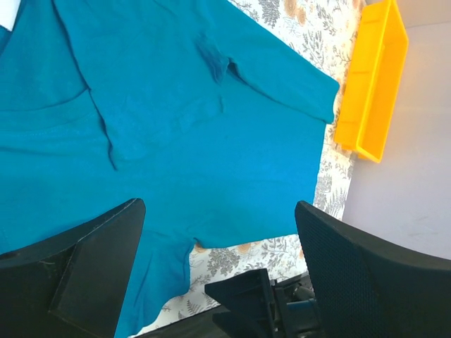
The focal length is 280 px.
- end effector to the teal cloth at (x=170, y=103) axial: 18 centimetres
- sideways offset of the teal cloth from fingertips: left by 6 centimetres
